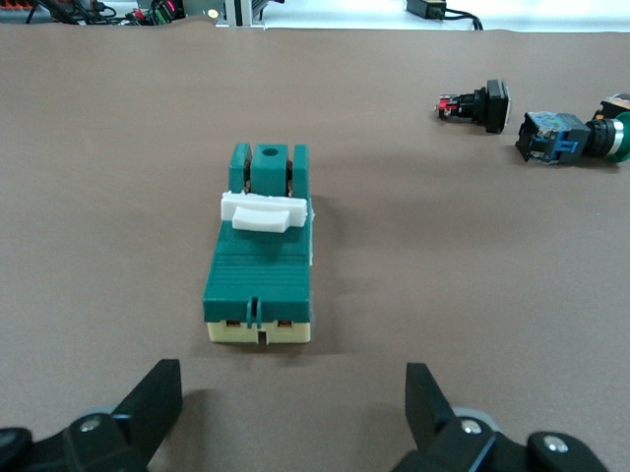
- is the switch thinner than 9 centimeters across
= Yes
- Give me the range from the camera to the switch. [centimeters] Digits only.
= 16.8
